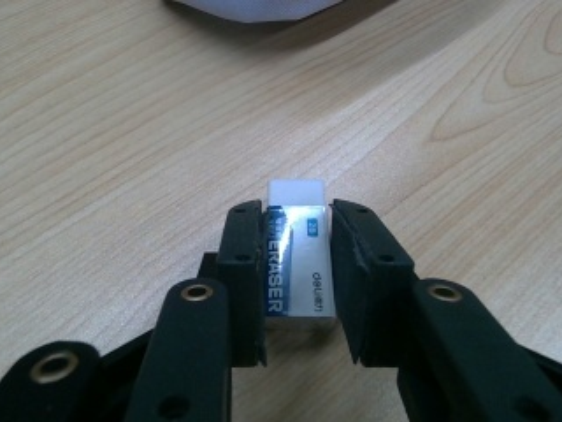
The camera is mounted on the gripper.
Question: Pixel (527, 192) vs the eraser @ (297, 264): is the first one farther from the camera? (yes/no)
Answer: yes

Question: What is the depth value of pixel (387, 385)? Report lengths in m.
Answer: 0.098 m

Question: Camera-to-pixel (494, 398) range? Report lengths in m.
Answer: 0.049 m

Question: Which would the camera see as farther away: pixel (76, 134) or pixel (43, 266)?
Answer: pixel (76, 134)

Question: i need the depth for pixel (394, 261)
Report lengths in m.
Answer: 0.072 m

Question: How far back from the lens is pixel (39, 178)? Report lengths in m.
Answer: 0.129 m

